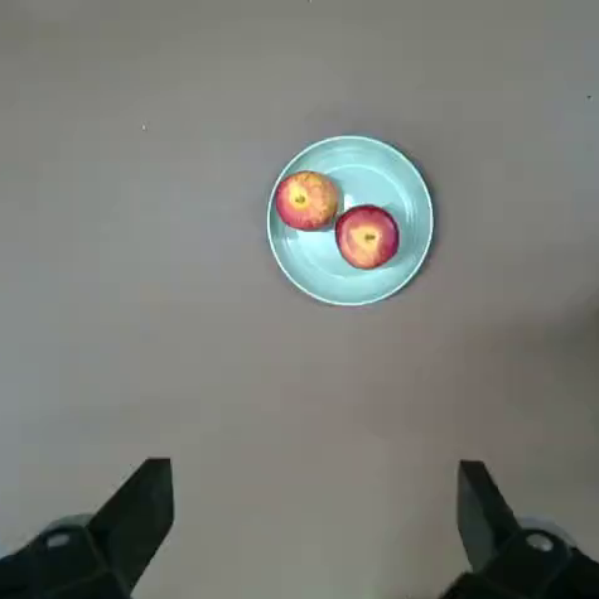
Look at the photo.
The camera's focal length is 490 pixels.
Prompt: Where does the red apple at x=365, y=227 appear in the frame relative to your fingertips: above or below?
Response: Above.

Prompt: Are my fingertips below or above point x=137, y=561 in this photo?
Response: Above.

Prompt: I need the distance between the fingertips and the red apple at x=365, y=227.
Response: About 411mm.

